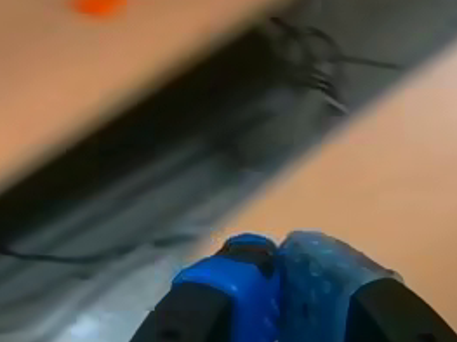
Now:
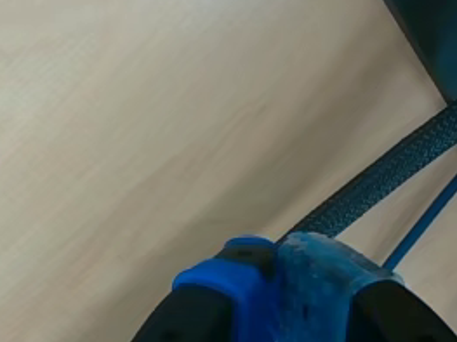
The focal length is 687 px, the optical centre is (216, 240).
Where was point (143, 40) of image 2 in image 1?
[454, 224]
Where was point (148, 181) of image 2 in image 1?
hidden
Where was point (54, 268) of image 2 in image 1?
out of view
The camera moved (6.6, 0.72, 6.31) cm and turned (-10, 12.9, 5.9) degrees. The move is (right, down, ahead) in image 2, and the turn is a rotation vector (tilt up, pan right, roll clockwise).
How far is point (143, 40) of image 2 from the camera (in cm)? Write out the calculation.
In image 1: (454, 224)
Lens distortion: small
Without the rotation = (454, 224) rotated by (10, -12.9, -5.9) degrees = (285, 90)
Shift in x = 285 - 143 = 142 px
Pixels from centre = 285 - 216 = 69 px
Depth = (focal length * move right - pixels from centre * move ahead) / shift = (687 * 6.6 - 69 * 6.31) / 142 = (4534.2 - 435.39) / 142 = 4098.81 / 142 = 28.9 cm
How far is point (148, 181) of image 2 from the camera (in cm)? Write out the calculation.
In image 1: hidden, so can't triangulate
Depth by eye ~ 29.6 cm
